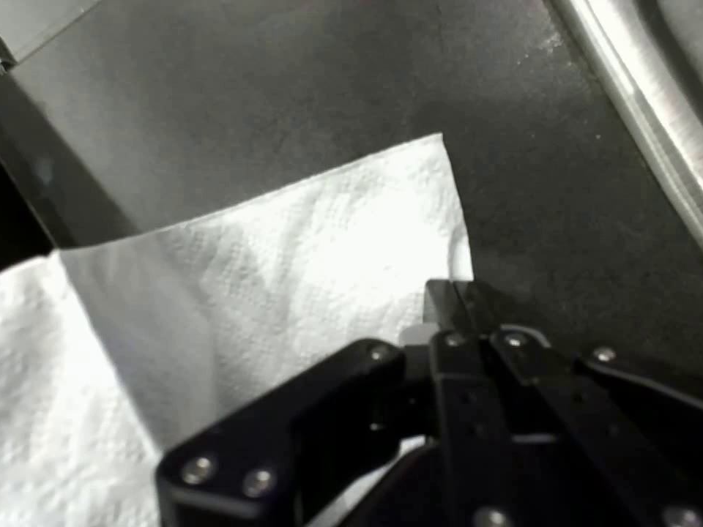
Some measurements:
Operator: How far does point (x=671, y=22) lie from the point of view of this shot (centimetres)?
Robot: about 16.1cm
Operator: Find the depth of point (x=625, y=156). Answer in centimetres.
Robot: about 16.8cm
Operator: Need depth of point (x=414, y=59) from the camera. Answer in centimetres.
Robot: about 17.5cm
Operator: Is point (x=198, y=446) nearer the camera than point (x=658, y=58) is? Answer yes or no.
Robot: yes
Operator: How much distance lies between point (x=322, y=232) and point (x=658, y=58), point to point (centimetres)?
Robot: about 11.6cm
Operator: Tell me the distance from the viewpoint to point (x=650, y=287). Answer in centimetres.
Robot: about 16.9cm
